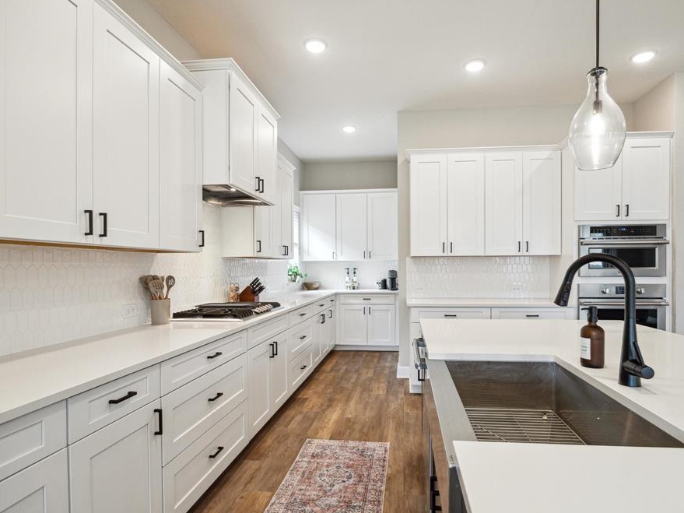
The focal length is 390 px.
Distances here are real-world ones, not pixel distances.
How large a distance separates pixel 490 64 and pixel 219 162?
93.7 inches

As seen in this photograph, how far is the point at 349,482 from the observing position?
7.55 feet

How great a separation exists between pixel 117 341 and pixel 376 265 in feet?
15.3

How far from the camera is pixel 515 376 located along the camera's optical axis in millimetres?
1473

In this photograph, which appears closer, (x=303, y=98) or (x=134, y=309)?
(x=134, y=309)

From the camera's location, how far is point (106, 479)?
142cm

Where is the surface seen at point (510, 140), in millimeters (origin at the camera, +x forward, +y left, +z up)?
(4126, -1834, 1255)

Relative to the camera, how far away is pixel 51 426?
1.21m

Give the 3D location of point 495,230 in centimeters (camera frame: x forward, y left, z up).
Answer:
(391, -157, 27)

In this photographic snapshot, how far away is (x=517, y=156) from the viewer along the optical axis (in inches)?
152

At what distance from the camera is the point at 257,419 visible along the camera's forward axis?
2776 mm

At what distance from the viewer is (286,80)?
3.60m

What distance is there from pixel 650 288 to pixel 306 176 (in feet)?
16.0

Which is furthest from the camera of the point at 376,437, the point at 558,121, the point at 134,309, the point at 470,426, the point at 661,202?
the point at 558,121

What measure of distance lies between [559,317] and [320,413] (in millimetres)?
2380

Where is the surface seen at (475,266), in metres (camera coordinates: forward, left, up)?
(4.25, -1.48, -0.11)

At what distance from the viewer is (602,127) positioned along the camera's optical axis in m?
1.57

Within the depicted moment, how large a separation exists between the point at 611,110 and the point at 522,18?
1.51 metres

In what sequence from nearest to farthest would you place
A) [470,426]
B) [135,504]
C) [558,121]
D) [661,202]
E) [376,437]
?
[470,426] → [135,504] → [376,437] → [661,202] → [558,121]

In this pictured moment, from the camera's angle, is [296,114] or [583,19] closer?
[583,19]

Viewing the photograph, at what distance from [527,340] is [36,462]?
184cm

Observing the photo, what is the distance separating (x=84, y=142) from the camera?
5.50ft

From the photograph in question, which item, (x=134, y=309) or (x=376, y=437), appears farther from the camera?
(x=376, y=437)
